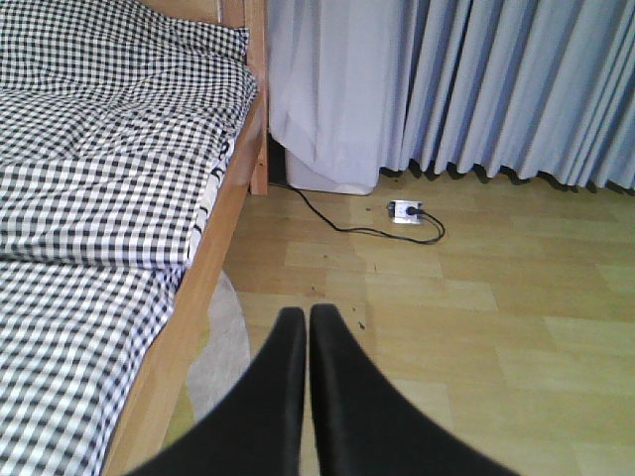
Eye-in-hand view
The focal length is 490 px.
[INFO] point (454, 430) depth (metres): 1.1
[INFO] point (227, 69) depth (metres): 1.4
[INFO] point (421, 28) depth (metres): 1.7
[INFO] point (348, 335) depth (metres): 0.1
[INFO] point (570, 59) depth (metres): 1.7
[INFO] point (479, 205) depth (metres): 1.9
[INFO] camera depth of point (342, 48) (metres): 1.6
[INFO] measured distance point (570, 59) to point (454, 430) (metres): 1.3
